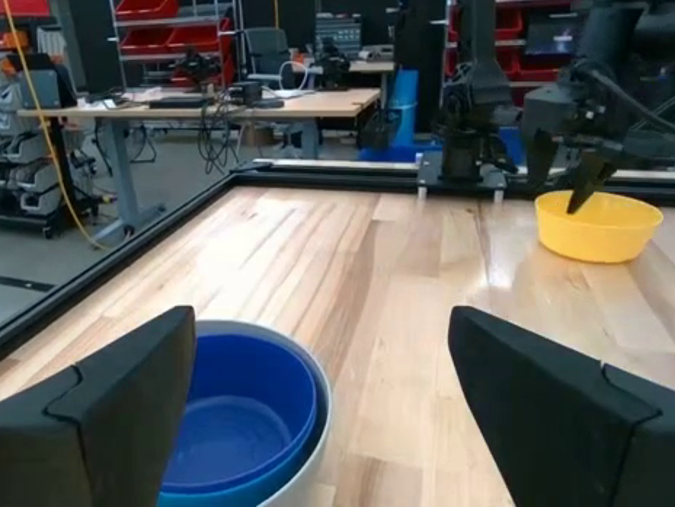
How far is the blue bowl at (229,411) from me, looking through this camera in inches? Reply in plain English.
Answer:
Around 12.2 inches.
Alignment to the blue bowl at (229,411), two components please: lateral and vertical. In inches, please. Reply in plain English.
Answer:
Move the gripper 1.8 inches left and 5.9 inches down.
